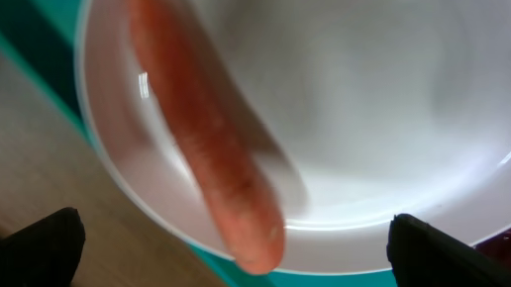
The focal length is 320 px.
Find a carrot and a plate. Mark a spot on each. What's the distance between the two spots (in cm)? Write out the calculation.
Carrot: at (201, 145), depth ~ 12.2 cm
Plate: at (394, 82), depth ~ 12.6 cm
Gap across the image ~ 7.9 cm
Depth gap = 12.6 - 12.2 = 0.4 cm
Total distance = sqrt(gap across the image**2 + depth gap**2) = sqrt(7.9**2 + 0.4**2) = 7.9 cm
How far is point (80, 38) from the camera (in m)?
0.107
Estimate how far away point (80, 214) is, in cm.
18.7
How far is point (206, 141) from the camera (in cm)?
12.2
